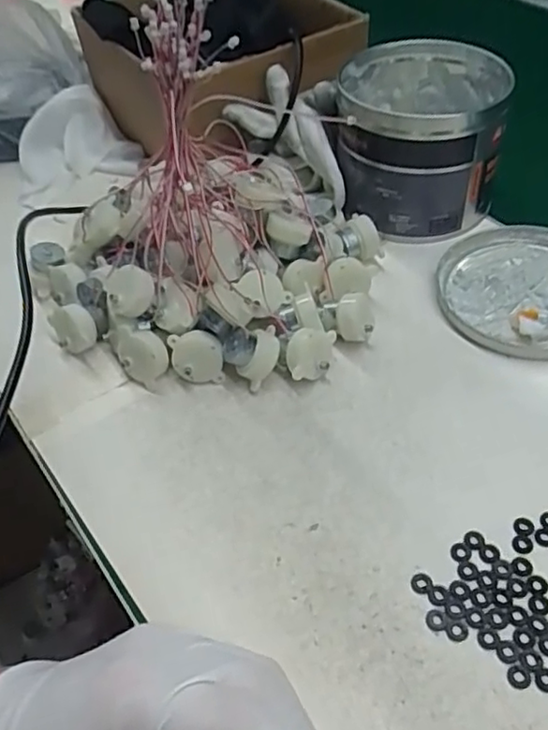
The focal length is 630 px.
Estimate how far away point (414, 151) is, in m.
0.45
